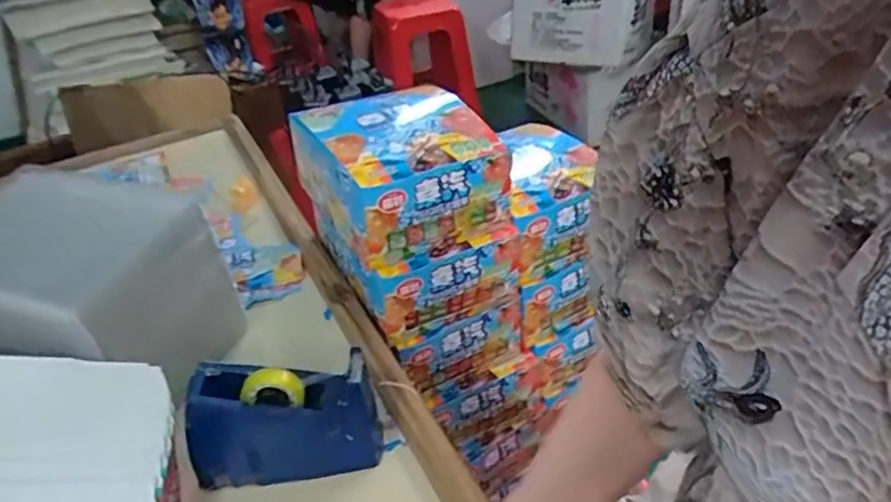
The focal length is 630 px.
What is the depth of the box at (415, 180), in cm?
63.8
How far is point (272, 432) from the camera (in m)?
0.446
